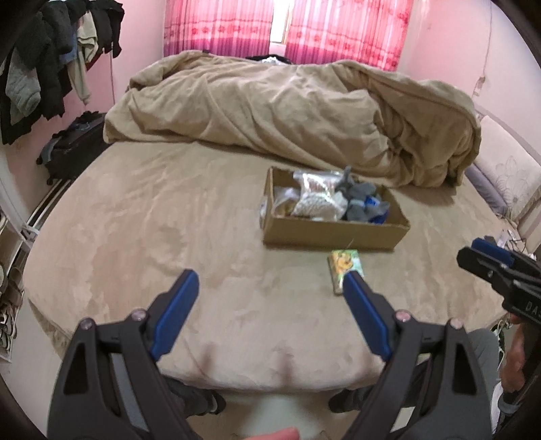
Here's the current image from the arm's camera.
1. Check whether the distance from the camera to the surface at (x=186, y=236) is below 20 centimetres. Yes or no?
no
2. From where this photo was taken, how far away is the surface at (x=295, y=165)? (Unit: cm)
Close to 50.3 centimetres.
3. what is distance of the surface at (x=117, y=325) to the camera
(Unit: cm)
6.4 centimetres or so.
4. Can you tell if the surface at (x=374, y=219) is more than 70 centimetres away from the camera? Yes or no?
no
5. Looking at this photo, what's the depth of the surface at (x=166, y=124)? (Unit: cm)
Looks like 48.1 centimetres.
